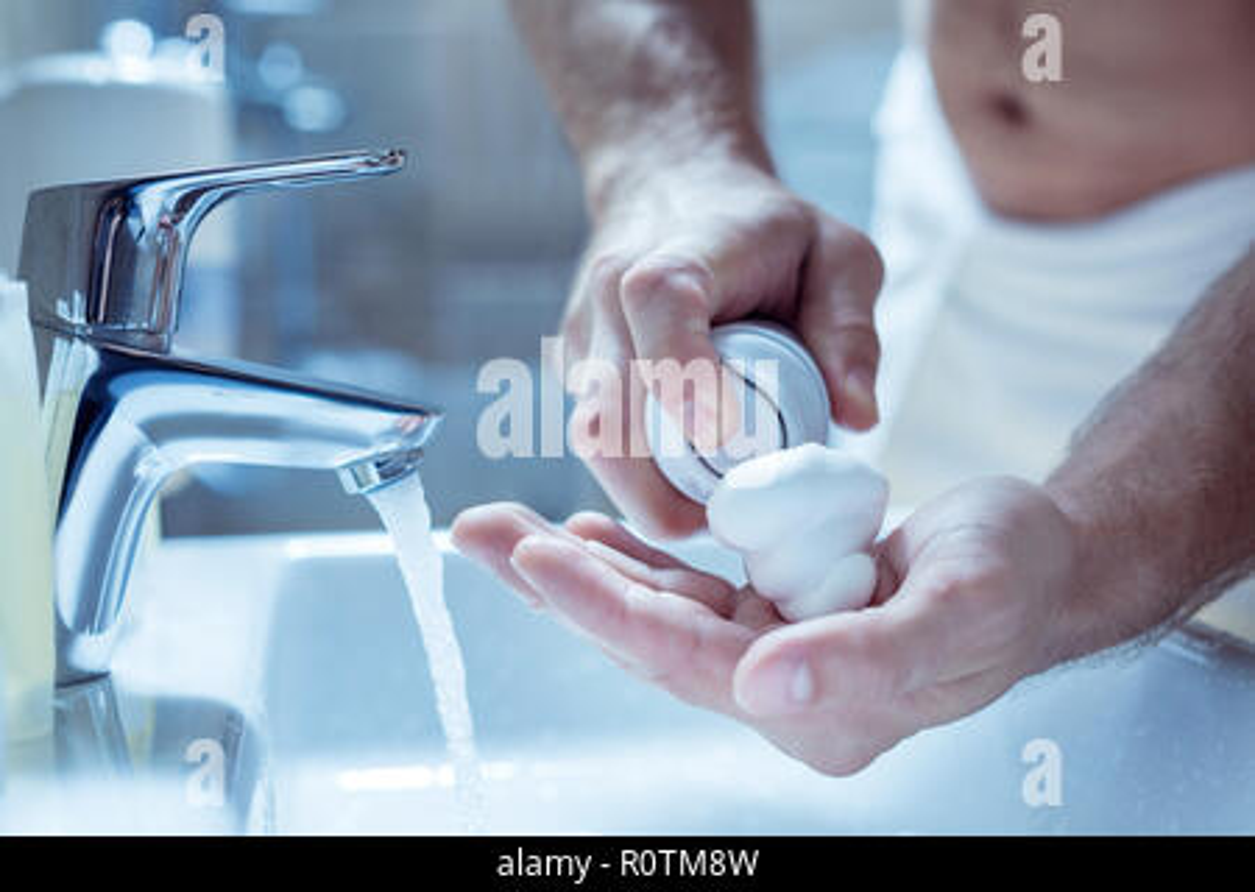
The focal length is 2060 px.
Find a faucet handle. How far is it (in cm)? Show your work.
Position in the image: (146, 241)
Endpoints: (32, 291), (402, 151)
Size in the image = sqrt((402 - 32)^2 + (291 - 151)^2) = 396 px
Real size: about 11.1 cm
Depth = focal length * real size / size in the image = 2060 * 11.1 / 396 = 57.7 cm
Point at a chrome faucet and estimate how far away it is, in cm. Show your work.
Position in the image: (165, 391)
Endpoints: (99, 675), (199, 174)
Size in the image = sqrt((199 - 99)^2 + (675 - 174)^2) = 511 px
Real size: about 14.4 cm
Depth = focal length * real size / size in the image = 2060 * 14.4 / 511 = 58.1 cm
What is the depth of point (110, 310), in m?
0.577
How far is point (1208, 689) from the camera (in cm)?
67.2
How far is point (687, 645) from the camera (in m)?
0.544
